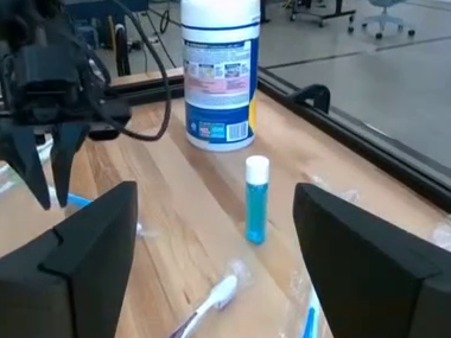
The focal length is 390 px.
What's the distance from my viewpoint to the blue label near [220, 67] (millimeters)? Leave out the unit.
507
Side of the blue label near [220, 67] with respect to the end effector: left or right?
right
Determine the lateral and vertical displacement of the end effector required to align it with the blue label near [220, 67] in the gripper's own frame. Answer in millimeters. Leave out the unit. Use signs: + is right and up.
[42, -43]
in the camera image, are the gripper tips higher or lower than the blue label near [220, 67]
lower
